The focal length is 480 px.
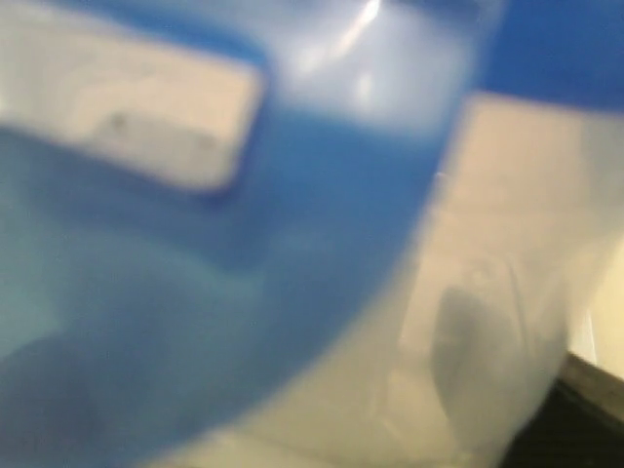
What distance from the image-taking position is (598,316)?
263 millimetres

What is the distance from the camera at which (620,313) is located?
268 millimetres

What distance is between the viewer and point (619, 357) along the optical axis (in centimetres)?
24.0
